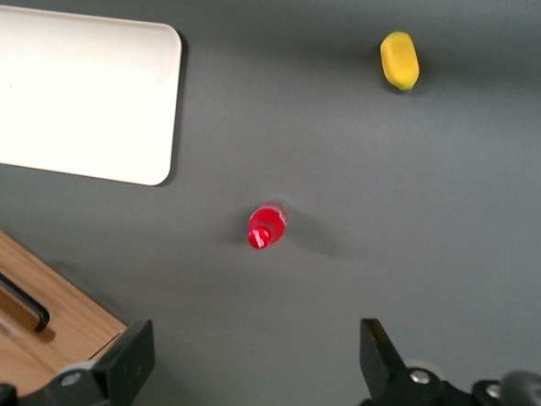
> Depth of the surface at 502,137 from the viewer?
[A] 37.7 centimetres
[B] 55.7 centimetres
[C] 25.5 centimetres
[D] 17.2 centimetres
[B]
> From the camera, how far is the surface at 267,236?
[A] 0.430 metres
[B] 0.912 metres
[A]
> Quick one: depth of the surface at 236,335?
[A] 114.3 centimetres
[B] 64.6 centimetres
[B]
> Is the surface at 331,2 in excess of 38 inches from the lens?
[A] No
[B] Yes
[A]
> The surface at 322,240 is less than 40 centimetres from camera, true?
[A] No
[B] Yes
[A]
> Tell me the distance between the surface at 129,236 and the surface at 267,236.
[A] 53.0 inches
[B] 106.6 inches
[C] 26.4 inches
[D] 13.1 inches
[D]
